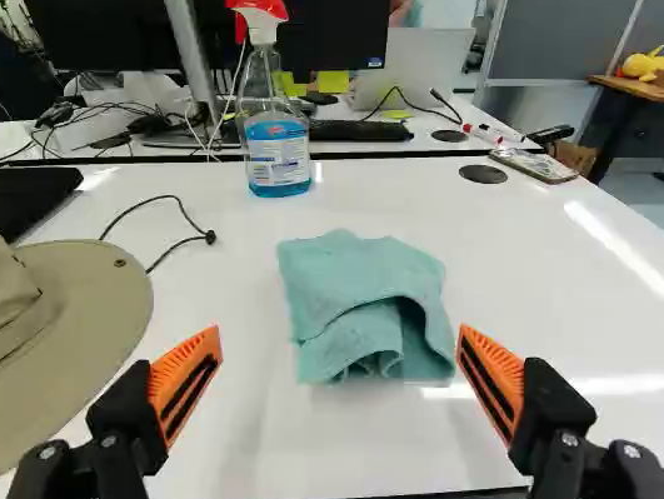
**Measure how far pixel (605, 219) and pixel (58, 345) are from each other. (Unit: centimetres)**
Approximately 70.2 cm.

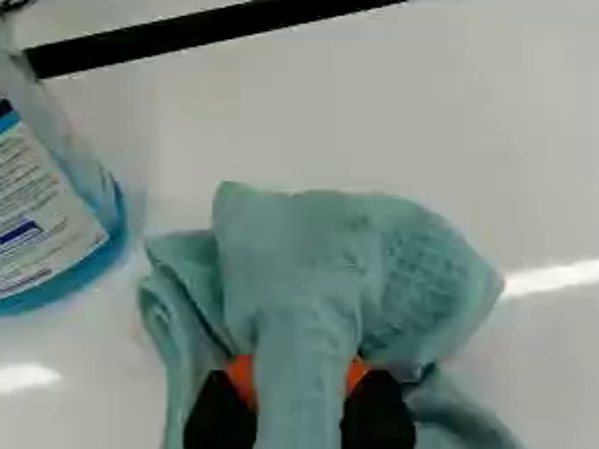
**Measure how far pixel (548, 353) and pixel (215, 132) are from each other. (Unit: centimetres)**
Approximately 21.0 cm.

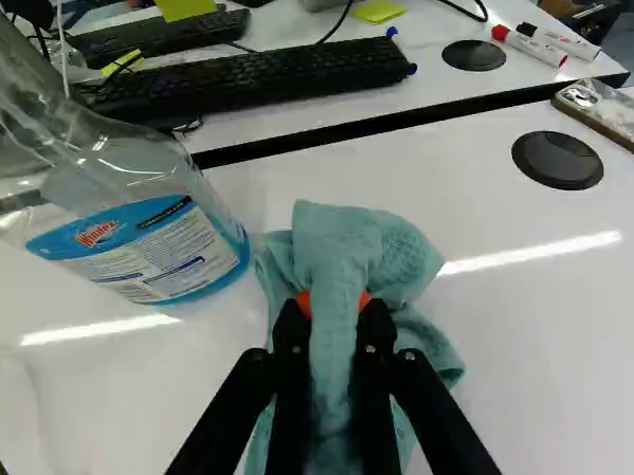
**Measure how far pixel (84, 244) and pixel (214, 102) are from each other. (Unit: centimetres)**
Approximately 28.3 cm.

